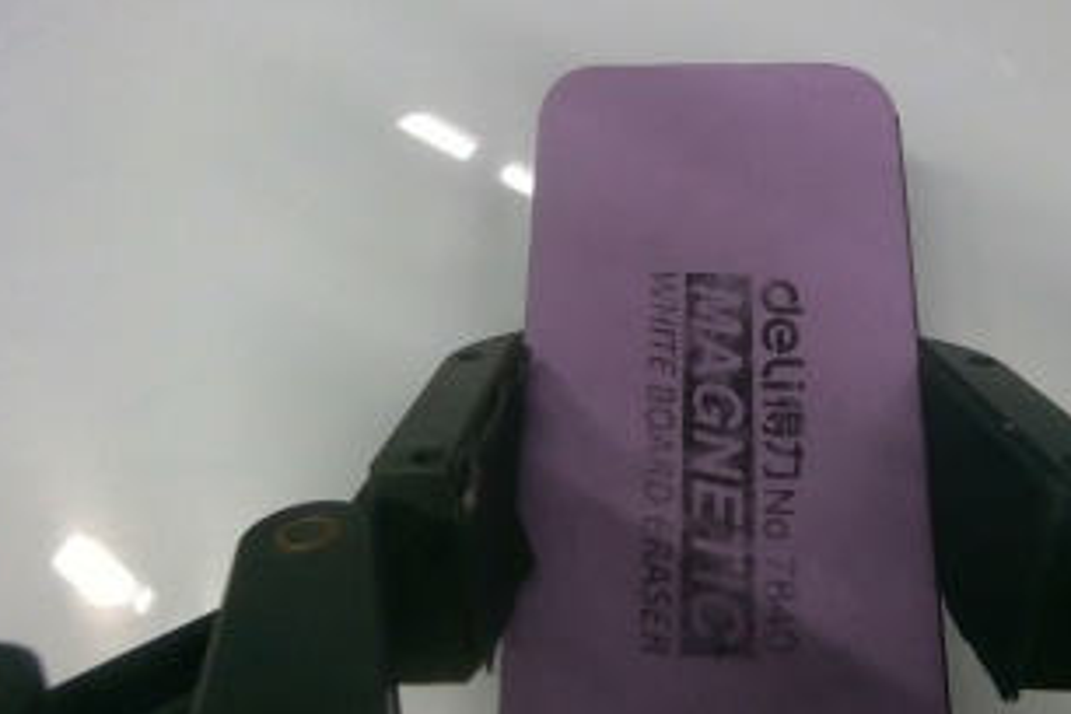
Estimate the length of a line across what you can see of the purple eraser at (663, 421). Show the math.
True size ≈ 4.3 cm
Opposite edges: (526, 421), (918, 421)
Size in pixels = 918 − 526 = 392 px
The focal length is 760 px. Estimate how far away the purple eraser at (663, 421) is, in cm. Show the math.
Depth = focal length × true size / size in pixels = 760 × 4.3 / 392 = 8.3 cm
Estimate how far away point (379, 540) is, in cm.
6.8
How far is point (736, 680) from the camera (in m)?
0.077
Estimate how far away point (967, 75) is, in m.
0.139
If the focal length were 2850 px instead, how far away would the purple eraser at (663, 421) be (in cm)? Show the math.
Depth = focal length × true size / size in pixels = 2850 × 4.3 / 392 = 31.3 cm
